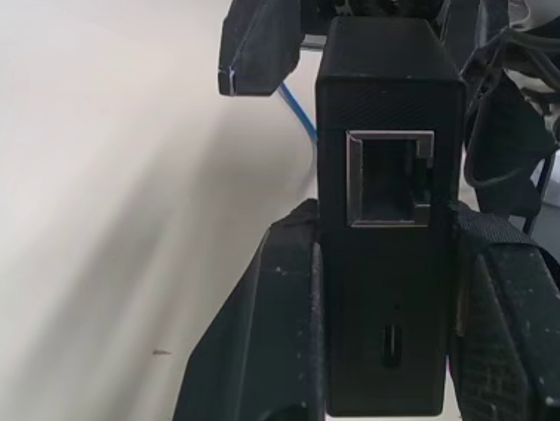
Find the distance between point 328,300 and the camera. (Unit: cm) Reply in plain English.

From where the picture was taken, point 328,300 is about 8.8 centimetres away.

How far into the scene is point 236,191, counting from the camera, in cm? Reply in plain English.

From the lens, point 236,191 is about 32.7 centimetres away.

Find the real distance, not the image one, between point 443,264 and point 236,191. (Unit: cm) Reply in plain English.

From point 443,264 to point 236,191 it is 24.9 centimetres.

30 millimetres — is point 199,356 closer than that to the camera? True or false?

false

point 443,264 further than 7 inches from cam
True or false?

false

